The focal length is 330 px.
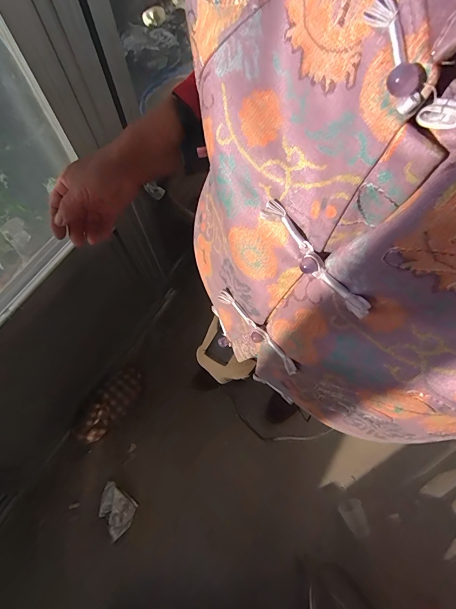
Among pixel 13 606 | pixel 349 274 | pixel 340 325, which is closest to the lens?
pixel 349 274

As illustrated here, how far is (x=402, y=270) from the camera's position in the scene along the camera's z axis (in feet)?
0.50

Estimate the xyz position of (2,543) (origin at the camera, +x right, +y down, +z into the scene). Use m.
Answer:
(-0.735, 0.779, 1.086)

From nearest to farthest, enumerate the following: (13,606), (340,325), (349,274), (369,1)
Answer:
(369,1) → (349,274) → (340,325) → (13,606)

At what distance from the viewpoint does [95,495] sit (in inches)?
44.41

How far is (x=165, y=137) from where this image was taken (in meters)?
0.40

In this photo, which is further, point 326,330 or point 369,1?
point 326,330

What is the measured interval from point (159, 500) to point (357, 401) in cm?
109.7

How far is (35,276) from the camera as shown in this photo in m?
0.73

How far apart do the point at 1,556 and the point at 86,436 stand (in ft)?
1.43

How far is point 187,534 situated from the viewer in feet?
3.44

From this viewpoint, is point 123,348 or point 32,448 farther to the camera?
point 123,348

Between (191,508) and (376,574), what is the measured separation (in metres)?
0.59

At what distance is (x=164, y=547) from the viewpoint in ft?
3.41

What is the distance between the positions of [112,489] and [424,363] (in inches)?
47.51

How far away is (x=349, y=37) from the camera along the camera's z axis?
0.453ft

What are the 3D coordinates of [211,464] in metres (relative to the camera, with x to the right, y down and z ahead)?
(-0.055, 0.536, 1.114)

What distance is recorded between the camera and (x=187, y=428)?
46.21 inches

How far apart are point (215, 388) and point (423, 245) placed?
1120 millimetres

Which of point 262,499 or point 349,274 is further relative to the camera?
point 262,499

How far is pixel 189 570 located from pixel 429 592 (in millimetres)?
722

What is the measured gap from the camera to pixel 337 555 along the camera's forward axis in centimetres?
103.1

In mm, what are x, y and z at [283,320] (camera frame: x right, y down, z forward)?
(38, 11, 231)
